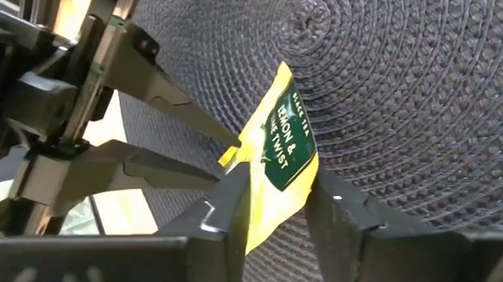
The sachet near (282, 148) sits 0.5 in from the gripper's fingertips.
